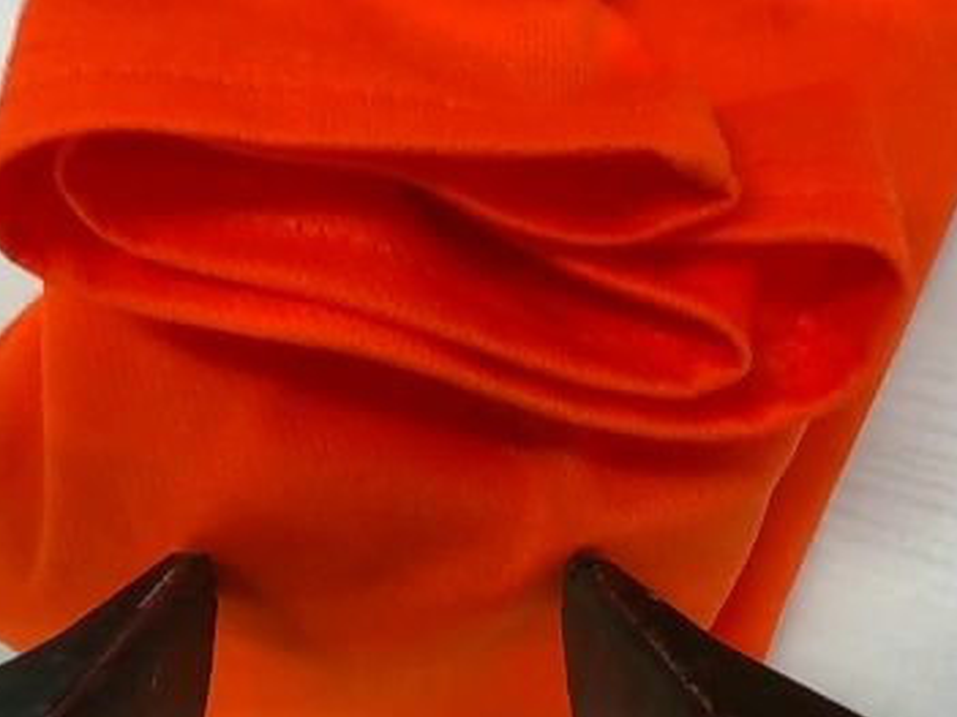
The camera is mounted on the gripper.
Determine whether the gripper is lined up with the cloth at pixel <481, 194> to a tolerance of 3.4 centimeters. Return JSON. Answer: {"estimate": false}
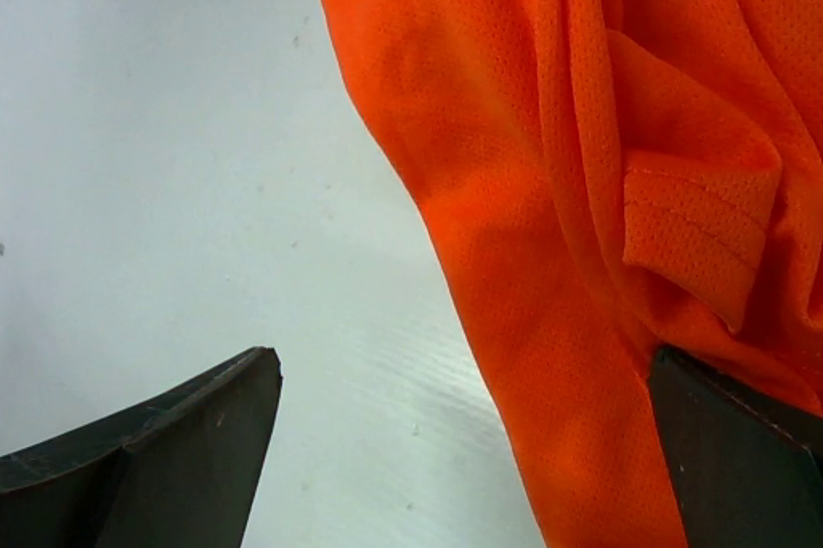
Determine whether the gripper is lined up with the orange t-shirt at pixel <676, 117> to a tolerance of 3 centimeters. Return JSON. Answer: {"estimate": false}
